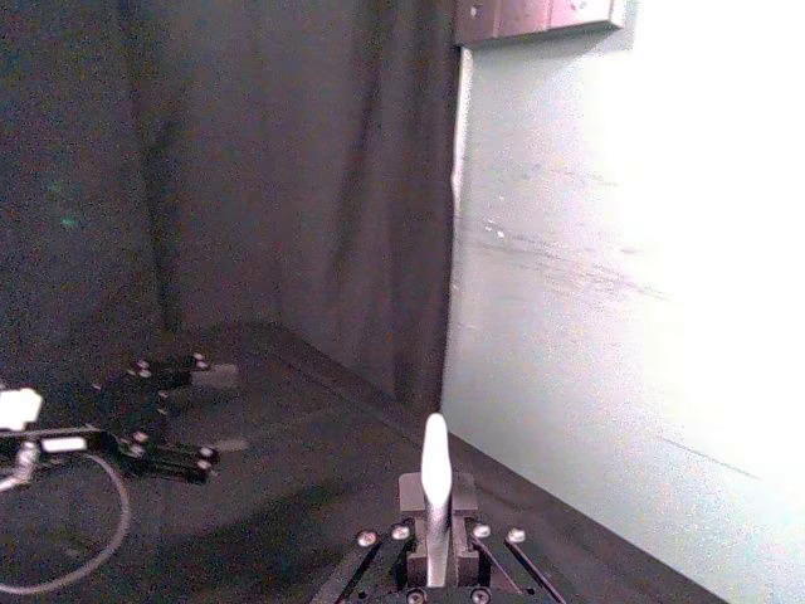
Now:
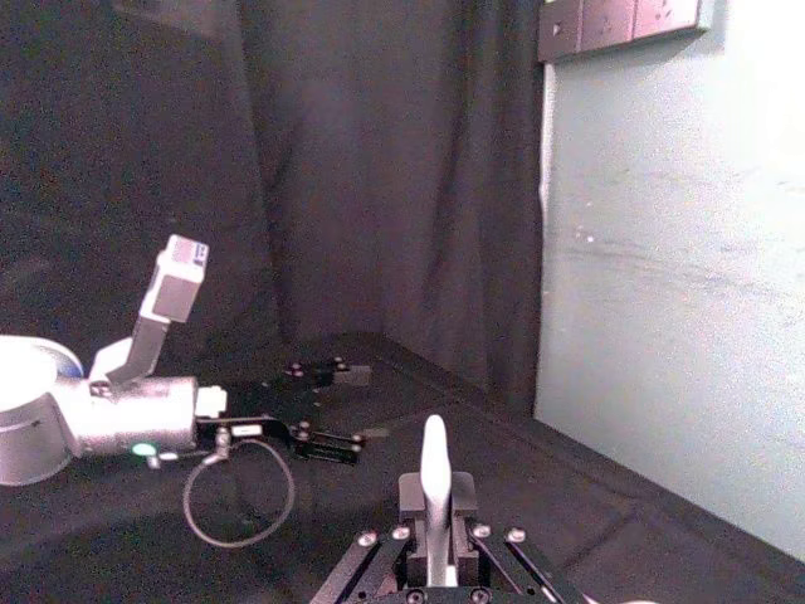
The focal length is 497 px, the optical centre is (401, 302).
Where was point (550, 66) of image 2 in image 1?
[466, 50]
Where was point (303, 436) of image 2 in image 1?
[136, 450]
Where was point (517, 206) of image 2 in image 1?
[428, 196]
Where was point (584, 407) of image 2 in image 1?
[488, 406]
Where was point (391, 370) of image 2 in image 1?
[283, 366]
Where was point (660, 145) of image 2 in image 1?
[571, 141]
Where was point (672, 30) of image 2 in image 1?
[586, 24]
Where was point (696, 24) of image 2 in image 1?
[608, 20]
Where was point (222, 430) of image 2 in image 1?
[27, 446]
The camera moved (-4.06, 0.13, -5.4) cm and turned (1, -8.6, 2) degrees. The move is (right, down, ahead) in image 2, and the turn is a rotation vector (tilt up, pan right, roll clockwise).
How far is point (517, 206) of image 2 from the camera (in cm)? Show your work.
Match in image 1: (428, 196)
Lens distortion: small
Without the rotation = (428, 196) rotated by (-1, 8.6, -2) degrees = (500, 201)
Shift in x = 500 - 517 = -17 px
Pixels from centre = 500 - 401 = 99 px
Depth = (focal length * move right - pixels from centre * move ahead) / shift = (497 * (-4.06) - 99 * (-5.4)) / (-17) = (-2017.82 - (-534.6)) / (-17) = -1483.22 / (-17) = 87.2 cm
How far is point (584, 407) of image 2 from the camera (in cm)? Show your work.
Match in image 1: (488, 406)
Lens distortion: small
Without the rotation = (488, 406) rotated by (-1, 8.6, -2) degrees = (572, 415)
Shift in x = 572 - 584 = -12 px
Pixels from centre = 572 - 401 = 171 px
Depth = (focal length * move right - pixels from centre * move ahead) / shift = (497 * (-4.06) - 171 * (-5.4)) / (-12) = (-2017.82 - (-923.4)) / (-12) = -1094.42 / (-12) = 91.2 cm
